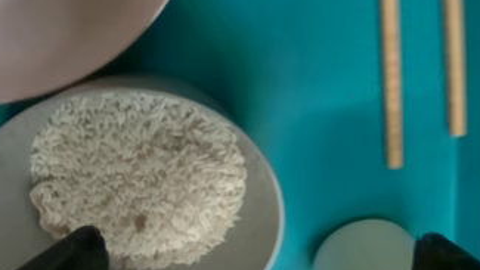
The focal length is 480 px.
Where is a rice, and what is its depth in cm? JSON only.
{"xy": [136, 160], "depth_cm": 21.7}
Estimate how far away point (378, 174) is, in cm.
24.8
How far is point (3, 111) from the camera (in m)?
0.210
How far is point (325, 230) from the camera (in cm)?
25.8
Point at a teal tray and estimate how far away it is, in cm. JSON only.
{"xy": [262, 34], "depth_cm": 21.1}
